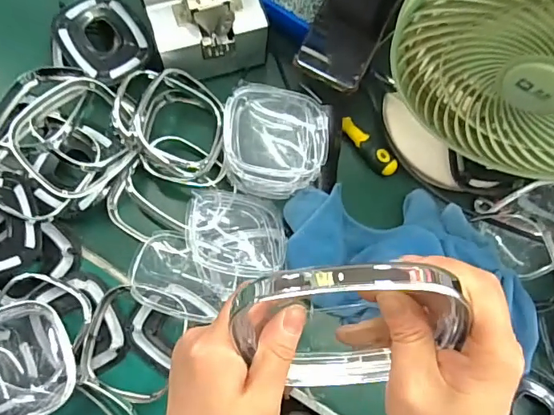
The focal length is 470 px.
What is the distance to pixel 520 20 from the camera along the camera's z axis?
326 millimetres

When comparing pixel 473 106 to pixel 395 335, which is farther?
pixel 473 106

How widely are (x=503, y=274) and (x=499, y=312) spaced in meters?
0.326

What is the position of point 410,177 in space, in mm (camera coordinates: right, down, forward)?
(161, -33, 579)

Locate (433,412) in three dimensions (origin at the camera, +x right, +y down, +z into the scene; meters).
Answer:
(0.077, 0.101, 0.223)

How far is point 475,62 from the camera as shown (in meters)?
0.379

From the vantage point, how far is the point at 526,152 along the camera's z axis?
1.392ft

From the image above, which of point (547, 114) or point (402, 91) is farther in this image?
point (402, 91)

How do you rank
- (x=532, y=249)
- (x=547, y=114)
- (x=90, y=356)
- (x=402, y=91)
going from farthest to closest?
(x=532, y=249), (x=90, y=356), (x=402, y=91), (x=547, y=114)

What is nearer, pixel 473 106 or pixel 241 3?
pixel 473 106

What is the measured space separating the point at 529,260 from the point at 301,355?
403mm

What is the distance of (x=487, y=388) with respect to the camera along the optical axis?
0.216 meters

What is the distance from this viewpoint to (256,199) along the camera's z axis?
536mm

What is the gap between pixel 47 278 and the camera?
1.689ft

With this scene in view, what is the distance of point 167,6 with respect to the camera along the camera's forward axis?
0.530m

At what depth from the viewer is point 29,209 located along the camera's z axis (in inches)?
20.18

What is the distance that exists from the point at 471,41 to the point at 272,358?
27.2 cm

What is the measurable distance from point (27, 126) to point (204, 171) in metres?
0.186

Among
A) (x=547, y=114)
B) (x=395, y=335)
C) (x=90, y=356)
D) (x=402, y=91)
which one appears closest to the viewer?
(x=395, y=335)

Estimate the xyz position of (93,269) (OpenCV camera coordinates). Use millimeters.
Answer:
(-206, 72, 528)

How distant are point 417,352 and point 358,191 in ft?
1.149

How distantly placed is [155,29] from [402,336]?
1.399 ft

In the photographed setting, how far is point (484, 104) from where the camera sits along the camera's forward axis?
1.344 ft
